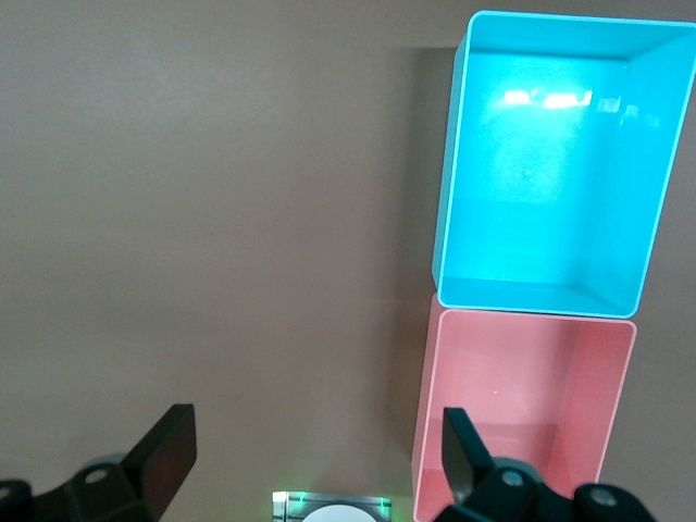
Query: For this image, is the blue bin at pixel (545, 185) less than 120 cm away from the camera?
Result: Yep
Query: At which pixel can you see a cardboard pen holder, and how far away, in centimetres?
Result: No cardboard pen holder visible
